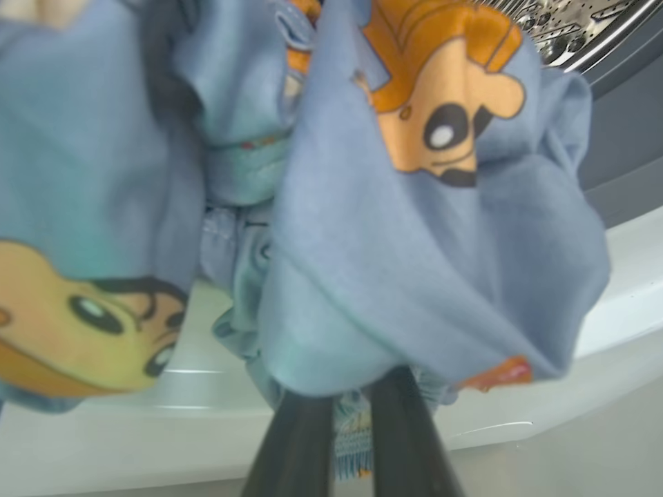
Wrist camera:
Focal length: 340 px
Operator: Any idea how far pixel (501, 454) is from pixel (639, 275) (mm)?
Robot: 335
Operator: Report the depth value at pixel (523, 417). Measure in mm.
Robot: 262
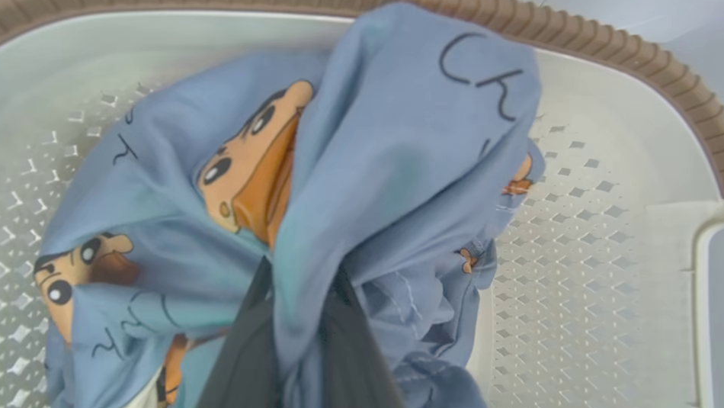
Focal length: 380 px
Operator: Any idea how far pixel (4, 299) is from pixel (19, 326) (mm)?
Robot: 15
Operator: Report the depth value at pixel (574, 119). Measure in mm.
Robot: 154
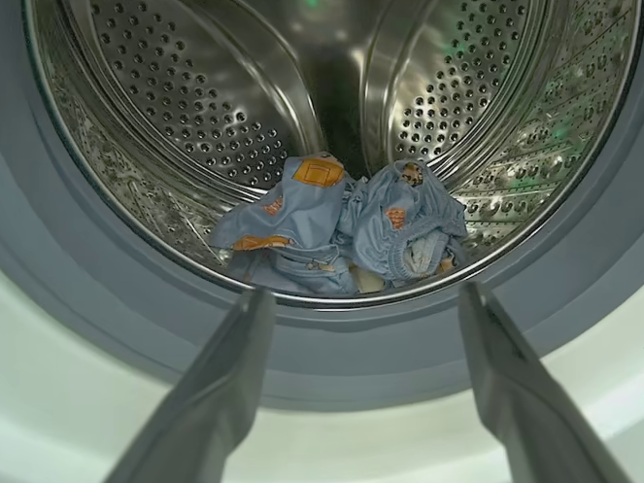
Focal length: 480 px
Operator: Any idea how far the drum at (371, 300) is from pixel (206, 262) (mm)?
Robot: 106
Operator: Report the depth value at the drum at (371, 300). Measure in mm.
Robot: 312
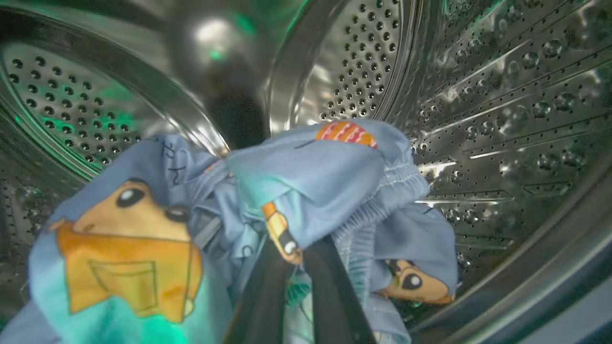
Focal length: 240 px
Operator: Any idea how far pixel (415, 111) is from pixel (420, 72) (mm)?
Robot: 44
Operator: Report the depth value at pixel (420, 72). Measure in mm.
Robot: 265
